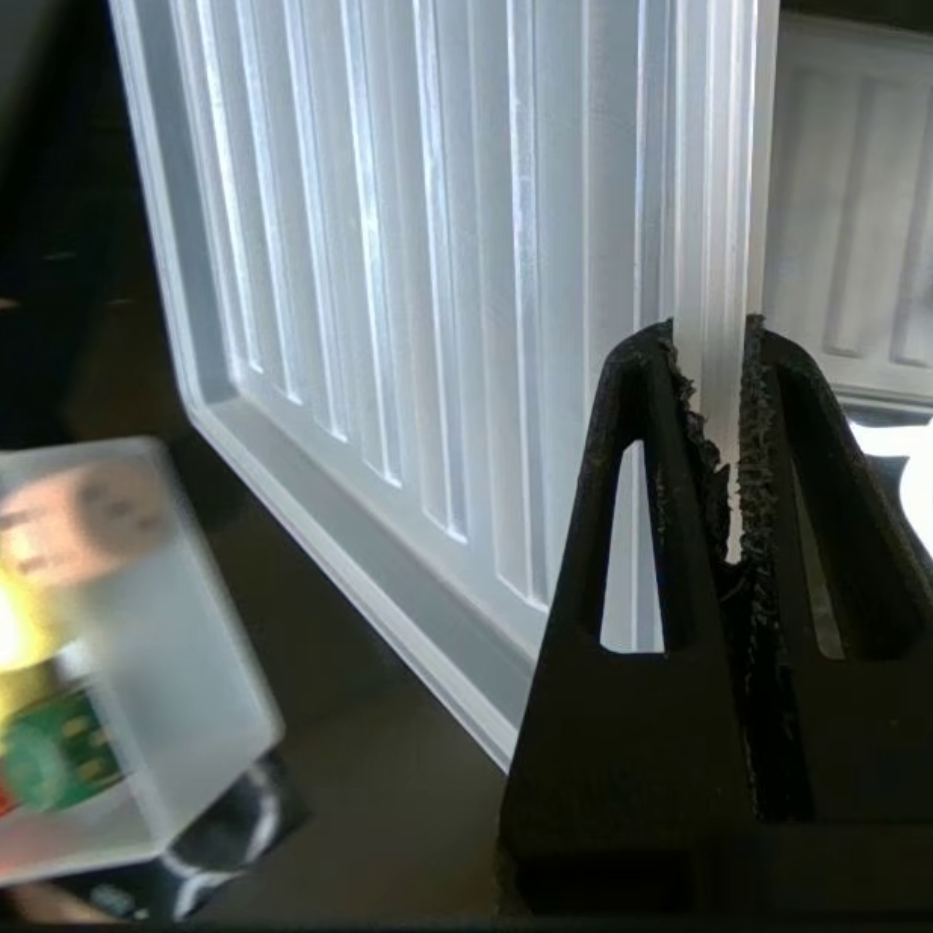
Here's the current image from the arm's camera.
Question: Between the lid and the dice @ (82, 522), which would min() with key set to pixel x return, the dice @ (82, 522) or the lid?
[A] the lid
[B] the dice
Answer: B

Question: If a flashlight at the dice @ (82, 522) were aimed straight at the lid, which way across the photo would its beam point, right or left?
[A] right
[B] left
Answer: A

